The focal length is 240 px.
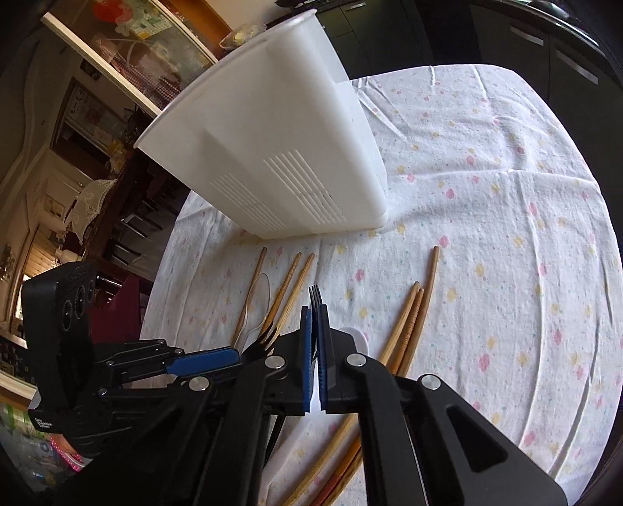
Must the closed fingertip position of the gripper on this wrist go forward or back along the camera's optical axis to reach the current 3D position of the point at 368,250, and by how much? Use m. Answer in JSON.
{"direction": "forward", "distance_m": 0.055}

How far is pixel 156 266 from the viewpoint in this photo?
1.934 meters

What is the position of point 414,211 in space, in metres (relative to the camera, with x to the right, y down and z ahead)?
(0.083, -0.036, 0.174)

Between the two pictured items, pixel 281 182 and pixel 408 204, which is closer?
pixel 281 182

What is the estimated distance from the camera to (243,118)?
10.2 centimetres

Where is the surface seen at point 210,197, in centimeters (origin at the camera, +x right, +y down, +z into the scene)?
(-8.1, -4.9, 17.9)

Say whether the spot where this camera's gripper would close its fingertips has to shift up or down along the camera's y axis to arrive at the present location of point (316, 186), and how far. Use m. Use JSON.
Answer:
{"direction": "up", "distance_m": 0.081}

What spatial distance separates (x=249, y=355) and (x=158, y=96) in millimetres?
1235

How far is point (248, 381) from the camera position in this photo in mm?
68

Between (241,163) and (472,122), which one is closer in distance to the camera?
(241,163)

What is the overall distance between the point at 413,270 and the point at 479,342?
0.071 m

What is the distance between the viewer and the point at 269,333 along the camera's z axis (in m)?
0.195

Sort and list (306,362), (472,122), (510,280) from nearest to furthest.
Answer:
(306,362), (510,280), (472,122)

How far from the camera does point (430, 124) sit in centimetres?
20.4

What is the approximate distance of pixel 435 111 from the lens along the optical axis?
206mm

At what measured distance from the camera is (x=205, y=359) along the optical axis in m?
0.163

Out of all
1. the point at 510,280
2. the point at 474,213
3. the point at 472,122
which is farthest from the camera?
the point at 472,122

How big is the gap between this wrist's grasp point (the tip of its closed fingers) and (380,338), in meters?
0.056

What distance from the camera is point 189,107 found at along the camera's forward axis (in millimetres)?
93

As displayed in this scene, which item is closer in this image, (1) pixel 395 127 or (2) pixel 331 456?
(2) pixel 331 456

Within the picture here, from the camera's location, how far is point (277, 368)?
2.96 inches

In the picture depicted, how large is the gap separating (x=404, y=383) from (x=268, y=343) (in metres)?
0.141

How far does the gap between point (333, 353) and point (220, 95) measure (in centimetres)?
12.2

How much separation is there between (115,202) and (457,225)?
196.1 centimetres

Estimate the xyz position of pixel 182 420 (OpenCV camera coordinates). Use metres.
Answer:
(-0.036, 0.046, 0.049)

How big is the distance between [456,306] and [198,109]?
191 millimetres

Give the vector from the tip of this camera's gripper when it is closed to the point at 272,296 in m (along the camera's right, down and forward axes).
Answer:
(-0.034, -0.001, 0.081)
